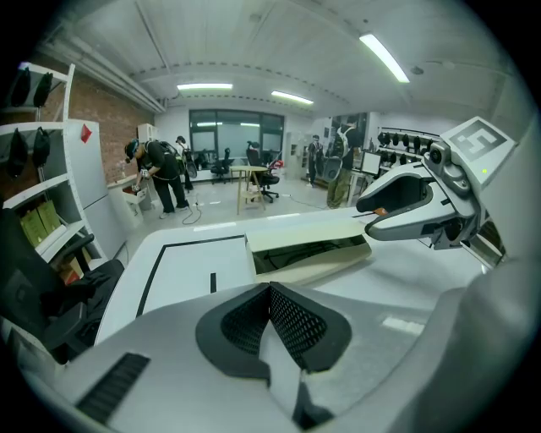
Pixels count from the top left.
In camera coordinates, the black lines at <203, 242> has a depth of 18 cm.
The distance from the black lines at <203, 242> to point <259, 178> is 229 cm.
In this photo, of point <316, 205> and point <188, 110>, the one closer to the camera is point <316, 205>.
